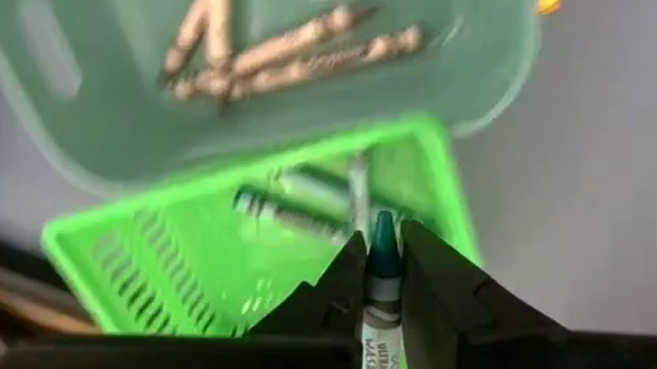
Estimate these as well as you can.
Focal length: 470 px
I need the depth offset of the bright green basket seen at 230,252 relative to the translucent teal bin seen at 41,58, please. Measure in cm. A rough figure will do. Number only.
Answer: 8
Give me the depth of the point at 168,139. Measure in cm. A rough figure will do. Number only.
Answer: 19
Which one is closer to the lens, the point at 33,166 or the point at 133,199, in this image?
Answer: point at 133,199
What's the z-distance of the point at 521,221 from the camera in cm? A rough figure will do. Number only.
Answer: 21
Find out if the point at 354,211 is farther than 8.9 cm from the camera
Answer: Yes.
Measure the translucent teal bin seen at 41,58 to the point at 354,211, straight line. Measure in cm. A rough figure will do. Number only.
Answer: 13
